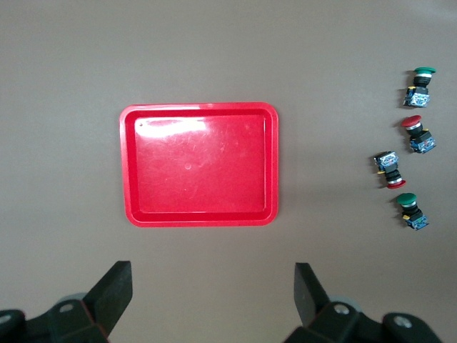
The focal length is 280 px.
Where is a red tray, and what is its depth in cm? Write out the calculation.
Position in the image: (200, 168)
Opposite edges: (122, 166), (278, 163)
Span in pixels = √((278 − 122)² + (166 − 163)²) = 156 px
Real span ≈ 33.6 cm
Depth = focal length × real span ÷ span in pixels = 280 × 33.6 ÷ 156 = 60.3 cm
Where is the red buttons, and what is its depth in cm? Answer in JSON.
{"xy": [388, 169], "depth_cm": 59.6}
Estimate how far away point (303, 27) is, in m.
0.580
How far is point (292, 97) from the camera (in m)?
0.600
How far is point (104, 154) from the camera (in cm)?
61.7
